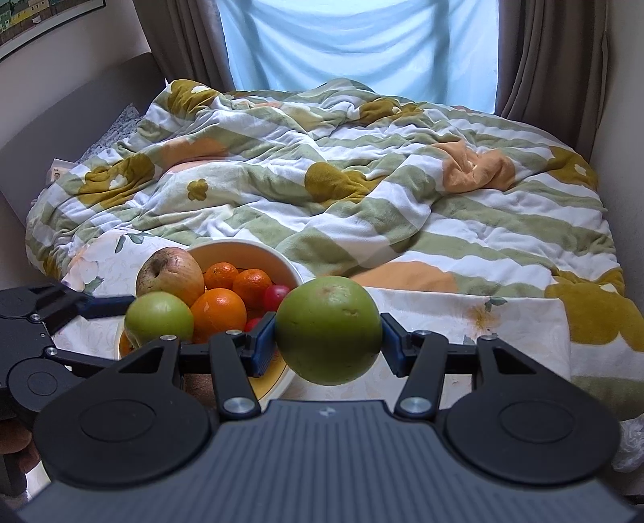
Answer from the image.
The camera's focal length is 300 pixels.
camera to the surface at x=490, y=147 distance pls
Answer in millimeters. No need to be exact. Write numbers in words. seven hundred forty-seven millimetres
Which has the lower depth value, the surface at x=565, y=353 or the large green apple seen at x=328, y=330? the large green apple seen at x=328, y=330
How far does the surface at x=376, y=450 lie from the point of view of this shot? Answer in millimeters. No need to be exact. Write numbers in words. forty-four millimetres
Now find how far the surface at x=246, y=108 is from the large green apple seen at x=328, y=330. Answer in millimeters. No need to be exact. Write numbers in words. one thousand six millimetres
